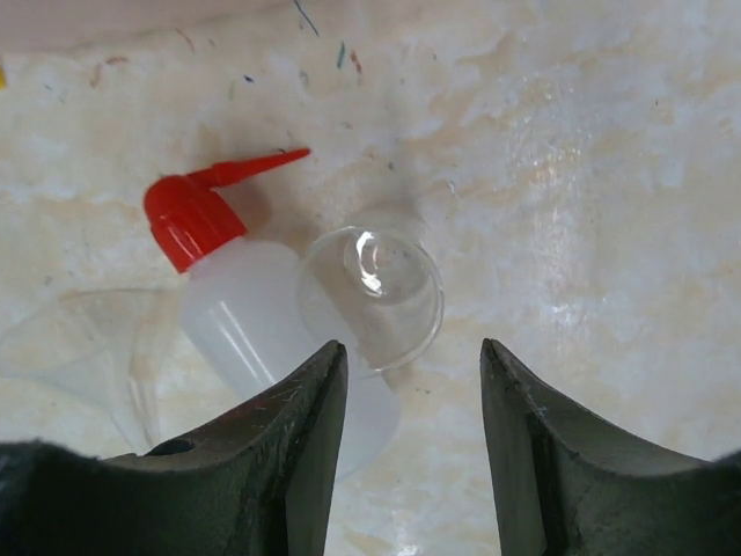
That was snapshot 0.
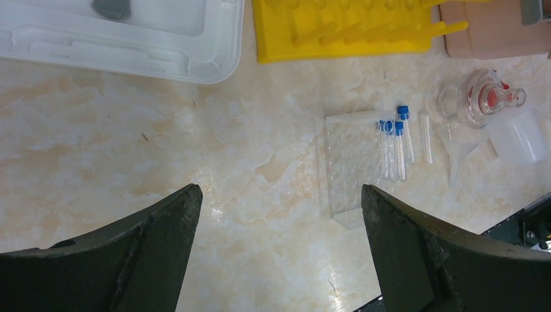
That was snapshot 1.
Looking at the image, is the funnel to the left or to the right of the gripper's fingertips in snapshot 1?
Right.
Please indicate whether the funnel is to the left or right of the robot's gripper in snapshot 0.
Left.
